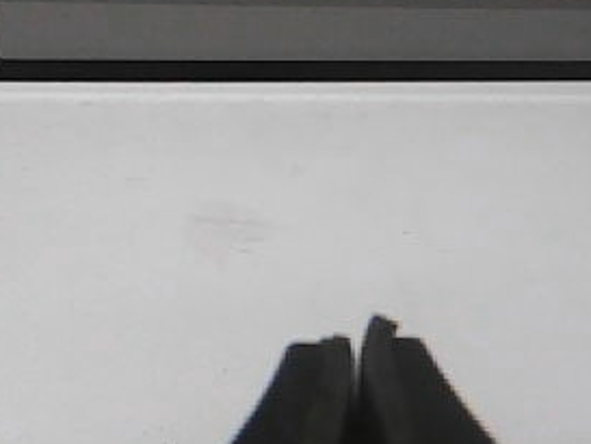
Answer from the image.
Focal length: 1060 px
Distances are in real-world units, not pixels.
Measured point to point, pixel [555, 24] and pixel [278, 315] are 0.256 metres apart.
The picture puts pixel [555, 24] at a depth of 0.588 metres.
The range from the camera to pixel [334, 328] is 0.444 metres.
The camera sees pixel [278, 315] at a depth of 0.447 metres.
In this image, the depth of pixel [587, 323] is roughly 0.454 metres.
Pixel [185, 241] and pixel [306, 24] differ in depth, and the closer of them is pixel [185, 241].
